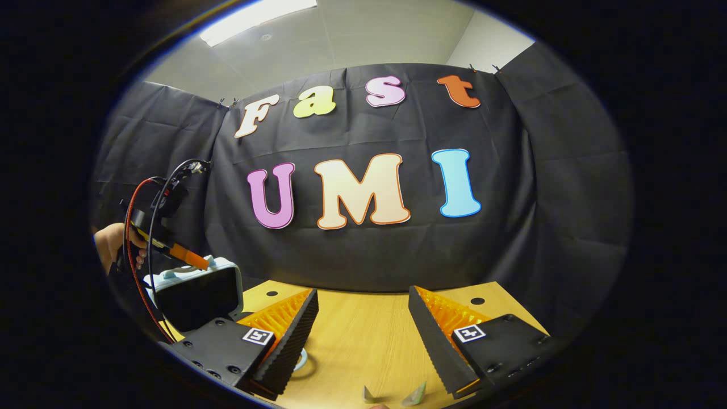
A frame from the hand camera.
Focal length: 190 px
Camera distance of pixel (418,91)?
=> Around 68.3 centimeters.
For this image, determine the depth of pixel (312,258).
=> Around 73.3 centimeters.
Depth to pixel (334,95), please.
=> Around 74.4 centimeters.
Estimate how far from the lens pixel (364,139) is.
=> Around 72.3 centimeters.
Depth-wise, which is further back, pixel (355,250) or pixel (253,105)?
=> Pixel (253,105).
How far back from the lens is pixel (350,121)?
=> Around 73.7 centimeters.
